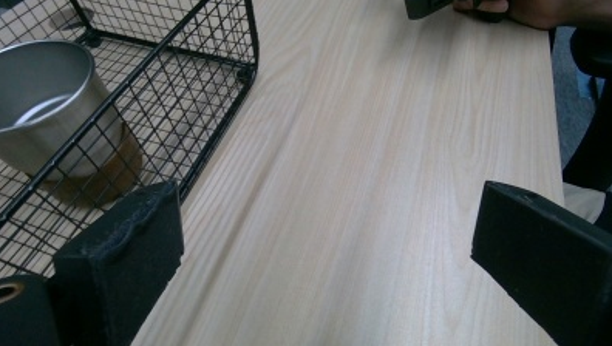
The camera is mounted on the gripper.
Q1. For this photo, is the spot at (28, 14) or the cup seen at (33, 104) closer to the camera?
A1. Pretty sure it's the cup seen at (33, 104).

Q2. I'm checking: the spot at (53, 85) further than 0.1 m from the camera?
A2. yep

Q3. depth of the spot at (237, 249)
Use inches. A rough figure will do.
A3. It's 9 in away.

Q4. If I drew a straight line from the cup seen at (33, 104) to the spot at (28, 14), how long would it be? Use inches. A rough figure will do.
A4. It comes to 10 in.

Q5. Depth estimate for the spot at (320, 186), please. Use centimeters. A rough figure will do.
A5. Depth: 26 cm.

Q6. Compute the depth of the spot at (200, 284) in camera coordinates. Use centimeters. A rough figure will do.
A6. Close to 21 cm.

